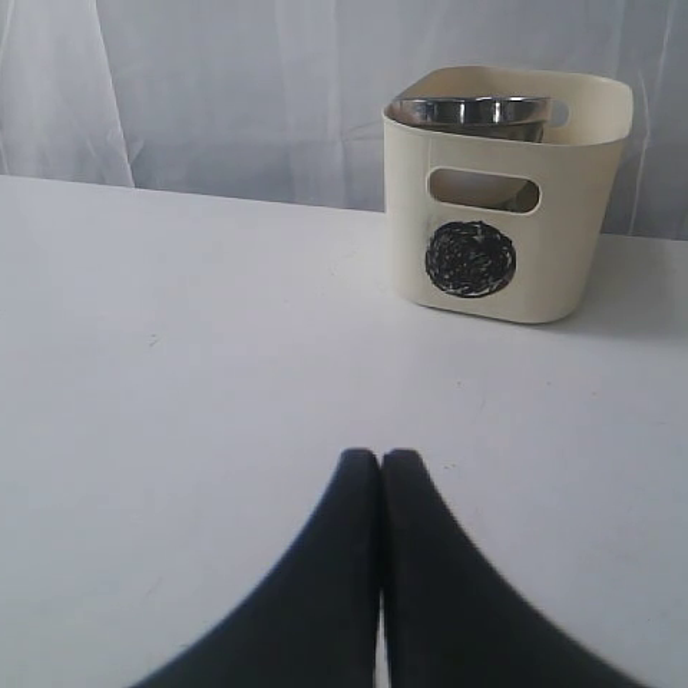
300 mm of clearance, enough for the circle bin? Return JSON. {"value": true}
